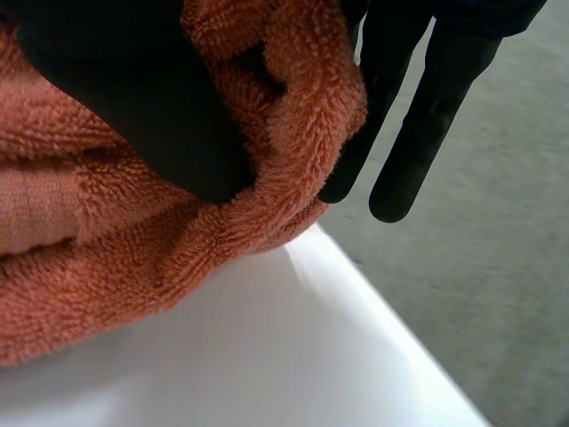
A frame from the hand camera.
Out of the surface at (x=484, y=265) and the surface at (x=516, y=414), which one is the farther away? surface at (x=516, y=414)
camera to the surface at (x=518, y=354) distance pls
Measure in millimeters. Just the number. 742
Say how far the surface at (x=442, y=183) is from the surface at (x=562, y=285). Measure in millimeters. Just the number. 376
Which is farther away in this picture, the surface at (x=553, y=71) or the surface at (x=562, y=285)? surface at (x=562, y=285)
